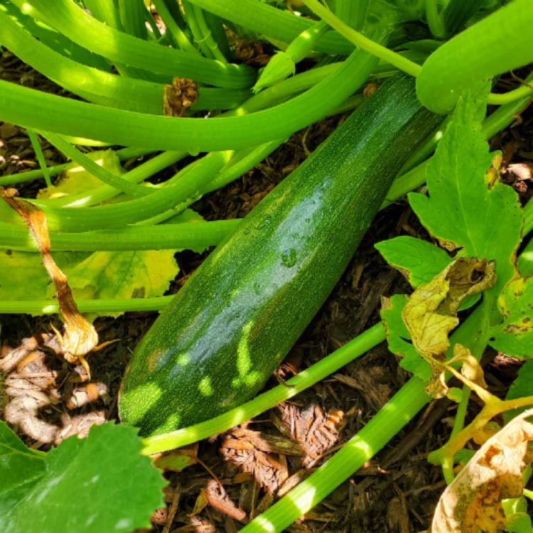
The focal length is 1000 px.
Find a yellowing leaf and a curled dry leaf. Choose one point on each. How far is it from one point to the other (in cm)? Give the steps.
Yellowing leaf: at (470, 194), depth ≈ 63.6 cm
Curled dry leaf: at (443, 311), depth ≈ 65.6 cm
Offset in the image plane ≈ 7.7 cm
Depth offset = 65.6 - 63.6 = 2.0 cm
Distance = √(offset in the image plane² + depth offset²) = √(7.7² + 2.0²) = 8.0 cm
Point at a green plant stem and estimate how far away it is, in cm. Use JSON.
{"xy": [268, 396], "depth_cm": 74.1}
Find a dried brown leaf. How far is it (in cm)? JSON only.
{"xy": [179, 97], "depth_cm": 79.3}
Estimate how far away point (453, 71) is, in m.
0.610
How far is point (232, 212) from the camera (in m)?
0.870
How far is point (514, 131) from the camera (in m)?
0.808
